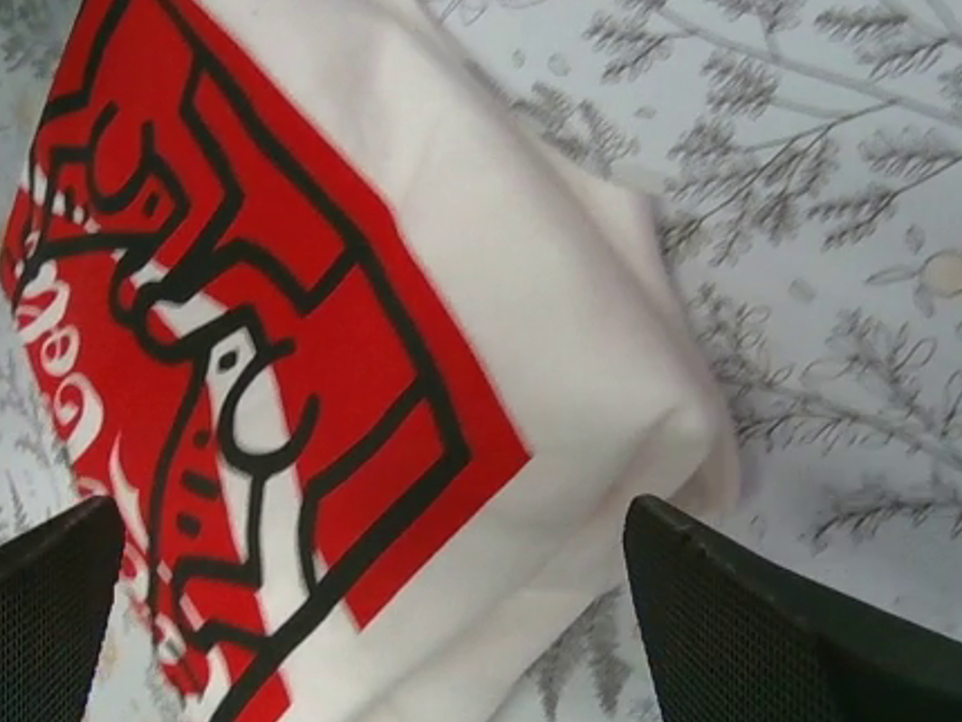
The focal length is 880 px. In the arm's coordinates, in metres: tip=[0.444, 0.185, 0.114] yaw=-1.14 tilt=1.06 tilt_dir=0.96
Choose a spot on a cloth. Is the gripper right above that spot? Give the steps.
Cloth: at (371, 366)
Going straight down, the gripper lands at: (543, 486)
Gap right in the image ~ -0.052 m
Gap up in the image ~ 0.026 m
Image right, in the arm's axes = (cos(yaw), sin(yaw)) = (cos(-1.14), sin(-1.14)) = (0.418, -0.909)
Image up, in the arm's axes = (-sin(yaw), cos(yaw)) = (0.909, 0.418)
Move = gap right * image right + gap up * image up = -0.052 * (0.418, -0.909) + 0.026 * (0.909, 0.418) = (0.002, 0.058) m
Target = tip + move = (0.444, 0.185) + (0.002, 0.058) = (0.446, 0.243) m
Length of the move = sqrt(0.002**2 + 0.058**2) = 0.058 m
Lined up (within 0.02 m)? 0.058 >= 0.02, so no
